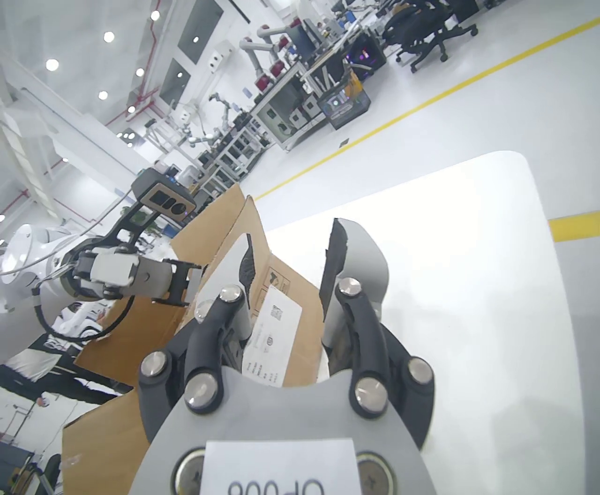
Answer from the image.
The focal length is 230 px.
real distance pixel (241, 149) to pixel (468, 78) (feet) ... 16
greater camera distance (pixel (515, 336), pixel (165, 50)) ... pixel (165, 50)
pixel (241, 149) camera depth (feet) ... 18
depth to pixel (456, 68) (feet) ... 6
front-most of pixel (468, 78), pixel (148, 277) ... pixel (148, 277)
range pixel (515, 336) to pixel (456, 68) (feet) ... 8
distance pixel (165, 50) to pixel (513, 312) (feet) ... 25
